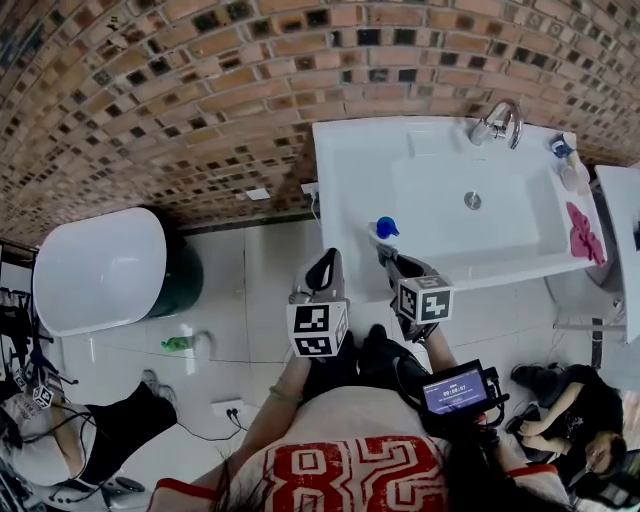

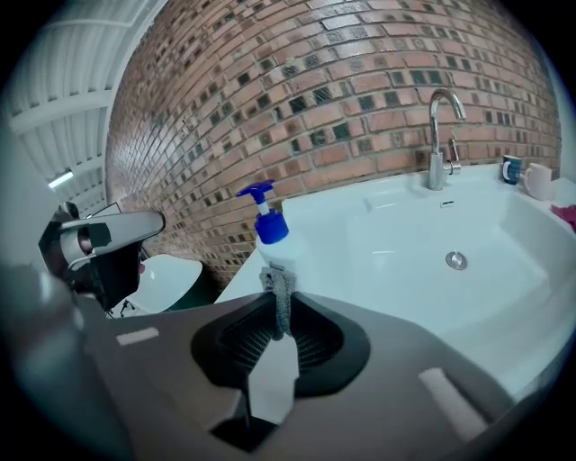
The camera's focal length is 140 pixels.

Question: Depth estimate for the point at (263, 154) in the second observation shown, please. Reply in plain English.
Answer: From the look of it, the point at (263, 154) in the second observation shown is 0.442 metres from the camera.

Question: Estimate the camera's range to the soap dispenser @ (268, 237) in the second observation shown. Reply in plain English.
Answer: The soap dispenser @ (268, 237) in the second observation shown appears at a camera distance of 0.122 metres.

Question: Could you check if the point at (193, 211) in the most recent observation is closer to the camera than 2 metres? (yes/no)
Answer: Yes.

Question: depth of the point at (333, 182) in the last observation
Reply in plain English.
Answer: The distance between the lens and the point at (333, 182) in the last observation is 0.420 metres.

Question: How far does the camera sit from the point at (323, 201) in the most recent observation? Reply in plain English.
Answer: The distance from the camera to the point at (323, 201) in the most recent observation is 0.423 metres.

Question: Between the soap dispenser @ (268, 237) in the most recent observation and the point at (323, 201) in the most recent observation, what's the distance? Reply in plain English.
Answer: Going straight from the soap dispenser @ (268, 237) in the most recent observation to the point at (323, 201) in the most recent observation covers 0.344 metres.

